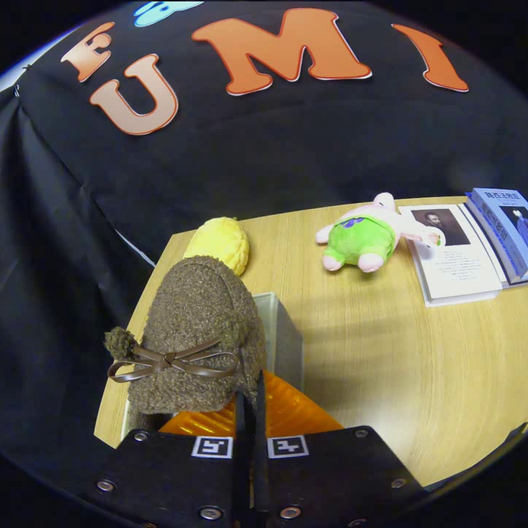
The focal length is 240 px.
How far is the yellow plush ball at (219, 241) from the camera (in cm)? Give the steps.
Real span ≈ 13.0 cm
Edge pixels: (194, 233), (249, 251)
Apparent span = √((249 - 194)² + (251 - 233)²) = 58 px
Depth = focal length × real span / apparent span = 240 × 13.0 / 58 = 53.8 cm
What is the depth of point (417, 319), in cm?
33.6
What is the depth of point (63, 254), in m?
0.709
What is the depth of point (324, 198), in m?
0.664
